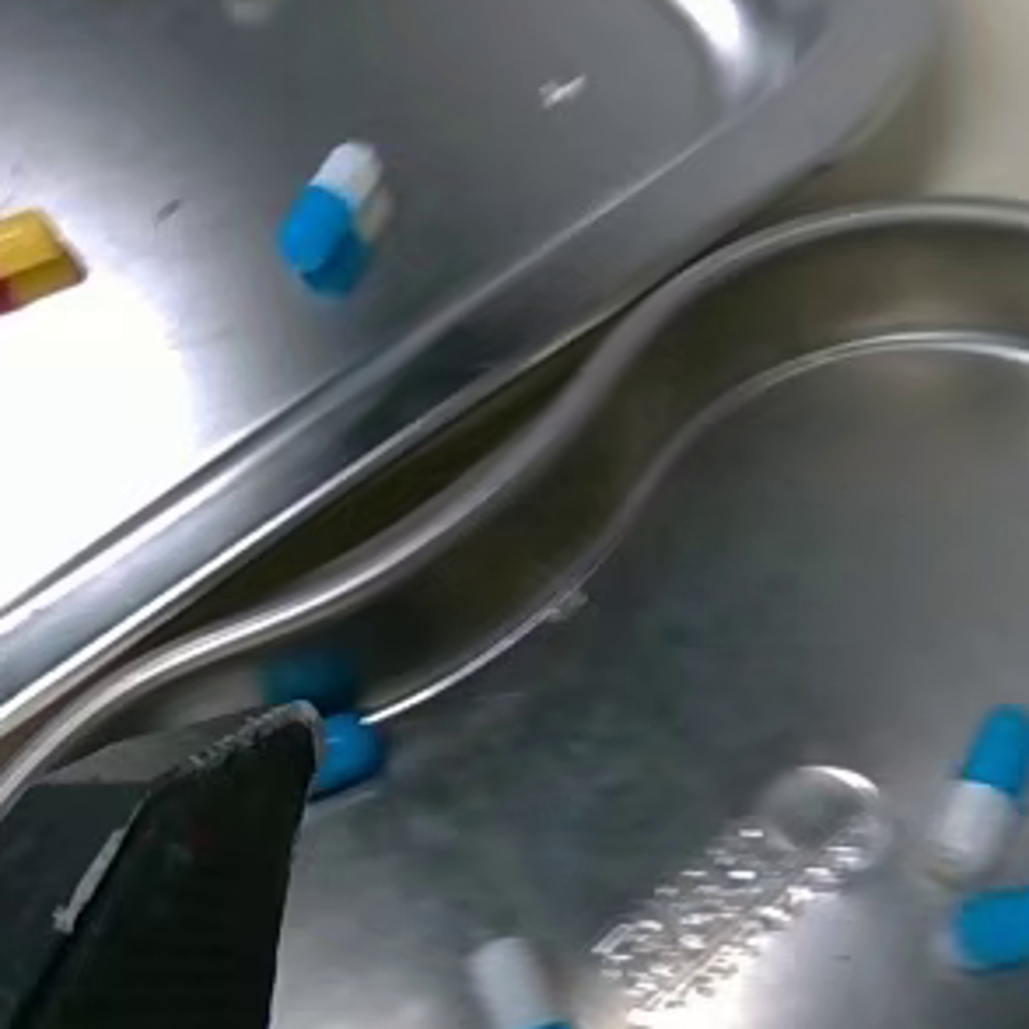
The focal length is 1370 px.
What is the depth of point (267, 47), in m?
0.208
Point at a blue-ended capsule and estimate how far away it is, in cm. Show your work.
Position in the image: (981, 813)
Endpoints: (949, 875), (1028, 716)
Size in the image = √((1028 − 949)² + (875 − 716)²) = 178 px
True size ≈ 2.1 cm
Depth = focal length × true size / size in the image = 1370 × 2.1 / 178 = 16.2 cm
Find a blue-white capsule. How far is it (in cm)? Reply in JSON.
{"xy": [523, 1013], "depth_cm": 14.8}
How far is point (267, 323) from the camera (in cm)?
18.7
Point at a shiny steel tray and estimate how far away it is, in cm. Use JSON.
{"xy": [918, 463], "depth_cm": 16.9}
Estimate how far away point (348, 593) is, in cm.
15.1
